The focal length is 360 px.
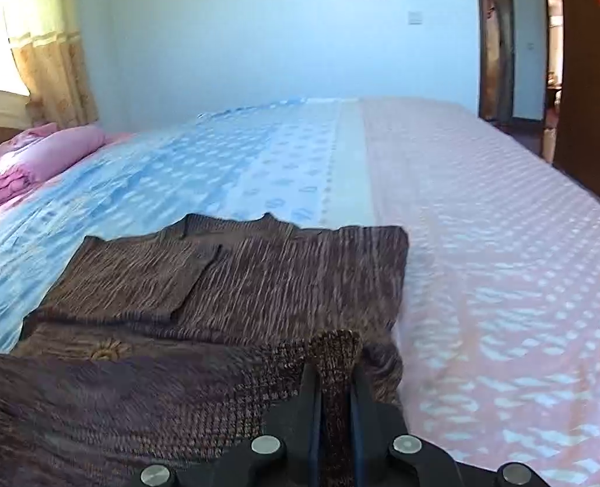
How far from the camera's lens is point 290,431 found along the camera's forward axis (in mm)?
74

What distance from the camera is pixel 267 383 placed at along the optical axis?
143 millimetres

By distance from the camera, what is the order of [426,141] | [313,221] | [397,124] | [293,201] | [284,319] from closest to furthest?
[284,319] → [313,221] → [293,201] → [426,141] → [397,124]

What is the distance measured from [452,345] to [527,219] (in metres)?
0.25

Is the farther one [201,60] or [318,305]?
[201,60]

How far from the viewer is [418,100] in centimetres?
125.0

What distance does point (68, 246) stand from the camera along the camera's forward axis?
0.52 metres

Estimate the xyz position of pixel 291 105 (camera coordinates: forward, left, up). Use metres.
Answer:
(1.346, 0.042, 0.549)

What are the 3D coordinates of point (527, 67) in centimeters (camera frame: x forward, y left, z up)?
(304.4, -244.8, 205.3)

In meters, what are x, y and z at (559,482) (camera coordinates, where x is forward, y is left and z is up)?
(0.128, -0.146, -0.132)

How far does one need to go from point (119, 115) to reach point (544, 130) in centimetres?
412.5

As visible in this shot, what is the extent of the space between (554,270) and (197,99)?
2407 millimetres

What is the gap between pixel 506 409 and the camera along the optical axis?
0.18 metres

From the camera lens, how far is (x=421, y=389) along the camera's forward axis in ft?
0.68

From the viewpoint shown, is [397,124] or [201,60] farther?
[201,60]

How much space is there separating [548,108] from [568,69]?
164.2 centimetres

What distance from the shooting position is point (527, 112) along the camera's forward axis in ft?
10.75

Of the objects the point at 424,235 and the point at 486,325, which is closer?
the point at 486,325

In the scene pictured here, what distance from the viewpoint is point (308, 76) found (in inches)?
83.40

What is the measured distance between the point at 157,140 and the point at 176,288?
953 mm

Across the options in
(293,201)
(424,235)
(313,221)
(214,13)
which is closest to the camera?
(424,235)

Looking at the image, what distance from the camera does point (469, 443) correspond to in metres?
0.17

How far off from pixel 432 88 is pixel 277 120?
1.48 metres
